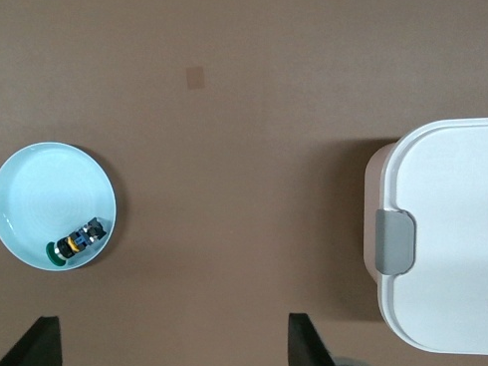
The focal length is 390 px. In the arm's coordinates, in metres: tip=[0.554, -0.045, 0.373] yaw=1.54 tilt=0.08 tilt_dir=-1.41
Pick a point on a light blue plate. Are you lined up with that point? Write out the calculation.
Light blue plate: at (51, 187)
Spot straight below the gripper: (216, 193)
Error right in the image ~ -0.239 m
Error up in the image ~ 0.009 m
Image right, in the arm's axes = (cos(yaw), sin(yaw)) = (cos(1.54), sin(1.54)) = (0.031, 1.000)
Image up, in the arm's axes = (-sin(yaw), cos(yaw)) = (-1.000, 0.031)
Move = error right * image right + error up * image up = -0.239 * (0.031, 1.000) + 0.009 * (-1.000, 0.031) = (-0.016, -0.239) m
Goal = tip + move = (0.554, -0.045) + (-0.016, -0.239) = (0.538, -0.284) m
Length of the move = sqrt((-0.016)**2 + (-0.239)**2) = 0.240 m
Lined up (within 0.02 m)? 0.240 >= 0.02, so no
